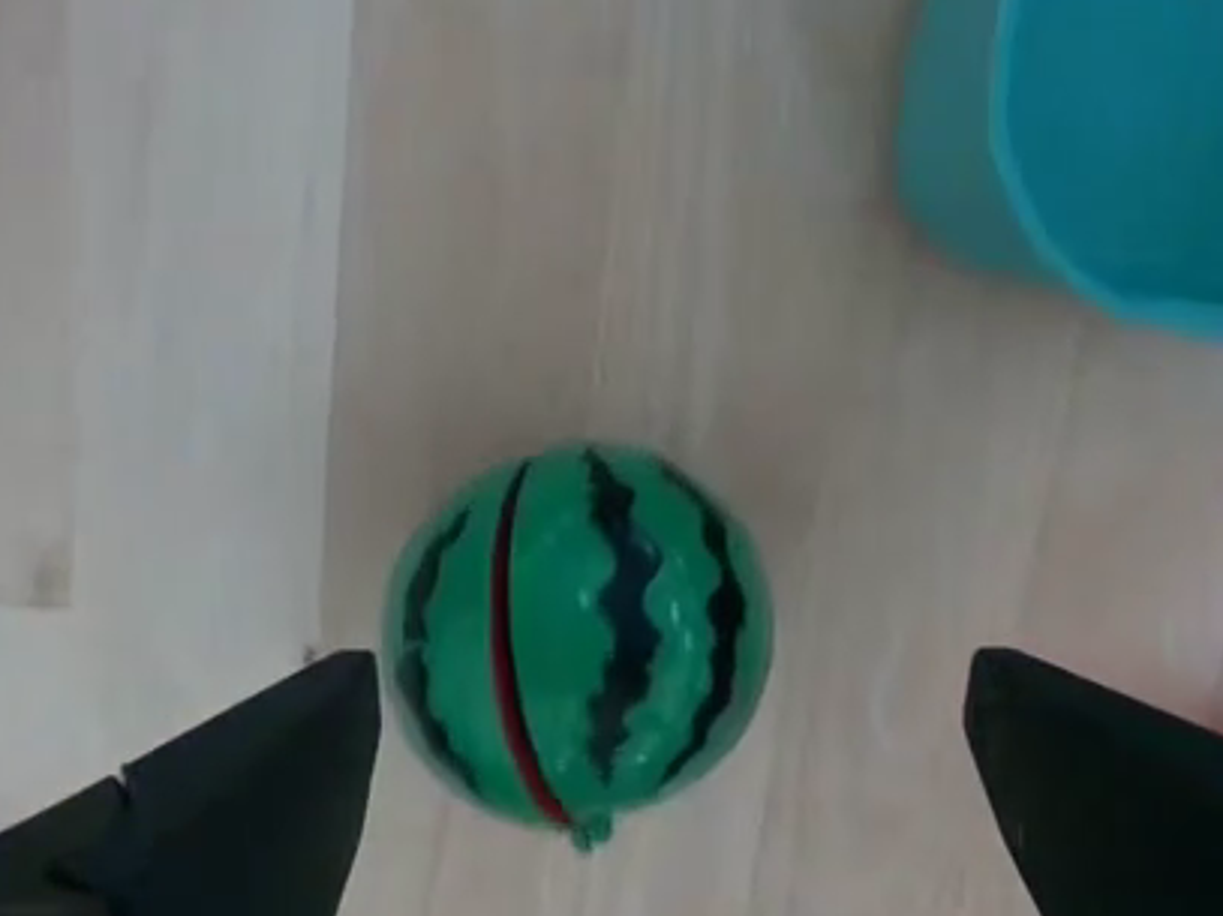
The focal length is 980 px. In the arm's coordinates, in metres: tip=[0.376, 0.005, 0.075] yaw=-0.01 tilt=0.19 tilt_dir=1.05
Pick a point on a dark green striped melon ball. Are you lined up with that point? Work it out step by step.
Dark green striped melon ball: at (575, 596)
Where the gripper would land: (652, 639)
Error right in the image ≈ -0.011 m
Error up in the image ≈ 0.006 m
Image right, in the arm's axes = (cos(yaw), sin(yaw)) = (cos(-0.01), sin(-0.01)) = (1.000, -0.010)
Image up, in the arm's axes = (-sin(yaw), cos(yaw)) = (0.010, 1.000)
Move = error right × image right + error up × image up = -0.011 × (1.000, -0.010) + 0.006 × (0.010, 1.000) = (-0.011, 0.006) m
New position = tip + move = (0.376, 0.005) + (-0.011, 0.006) = (0.365, 0.011) m
Length of the move = √((-0.011)² + 0.006²) = 0.013 m
Lined up (within 0.02 m)? 0.013 < 0.02, so yes
